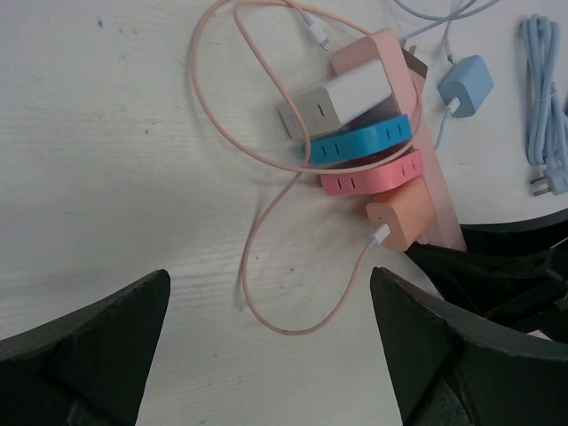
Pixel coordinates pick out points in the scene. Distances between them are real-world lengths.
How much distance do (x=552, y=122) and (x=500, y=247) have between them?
0.784 ft

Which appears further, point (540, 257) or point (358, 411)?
point (358, 411)

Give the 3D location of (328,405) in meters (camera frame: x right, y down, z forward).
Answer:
(0.035, 0.168, 0.305)

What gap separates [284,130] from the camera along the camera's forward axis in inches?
10.18

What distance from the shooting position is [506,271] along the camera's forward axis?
0.234 metres

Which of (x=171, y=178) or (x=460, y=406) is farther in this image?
(x=171, y=178)

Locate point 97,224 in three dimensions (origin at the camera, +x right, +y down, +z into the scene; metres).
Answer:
(-0.113, 0.005, 0.202)

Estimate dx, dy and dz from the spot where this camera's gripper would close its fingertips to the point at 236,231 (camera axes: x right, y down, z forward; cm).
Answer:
(-3.0, -1.4, 9.8)

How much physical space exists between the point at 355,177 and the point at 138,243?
0.149 metres

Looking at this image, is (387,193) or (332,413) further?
(332,413)

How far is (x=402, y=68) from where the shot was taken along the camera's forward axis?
0.244 meters

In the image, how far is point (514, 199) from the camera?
0.430 metres

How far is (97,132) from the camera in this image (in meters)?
0.198

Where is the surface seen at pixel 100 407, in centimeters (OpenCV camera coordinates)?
(-5.1, 5.1, 9.1)

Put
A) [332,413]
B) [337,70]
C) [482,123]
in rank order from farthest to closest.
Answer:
[482,123], [332,413], [337,70]

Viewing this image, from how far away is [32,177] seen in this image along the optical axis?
18.4 centimetres

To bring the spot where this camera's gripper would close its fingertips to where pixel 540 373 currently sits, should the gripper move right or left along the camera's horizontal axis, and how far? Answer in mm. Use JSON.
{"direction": "right", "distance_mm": 45}

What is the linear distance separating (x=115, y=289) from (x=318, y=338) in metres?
0.165

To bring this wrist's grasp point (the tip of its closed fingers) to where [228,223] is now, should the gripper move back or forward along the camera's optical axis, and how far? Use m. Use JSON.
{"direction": "forward", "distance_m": 0.095}

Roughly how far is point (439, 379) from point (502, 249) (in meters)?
0.240

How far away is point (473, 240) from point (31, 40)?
1.096ft

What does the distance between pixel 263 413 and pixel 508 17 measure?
1.588 ft

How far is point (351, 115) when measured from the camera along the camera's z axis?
224mm

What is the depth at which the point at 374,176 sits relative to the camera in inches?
9.17

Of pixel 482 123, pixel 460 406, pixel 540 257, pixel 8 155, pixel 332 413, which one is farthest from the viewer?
pixel 482 123

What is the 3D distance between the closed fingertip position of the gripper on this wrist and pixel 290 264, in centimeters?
12.4

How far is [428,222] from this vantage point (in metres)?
0.268
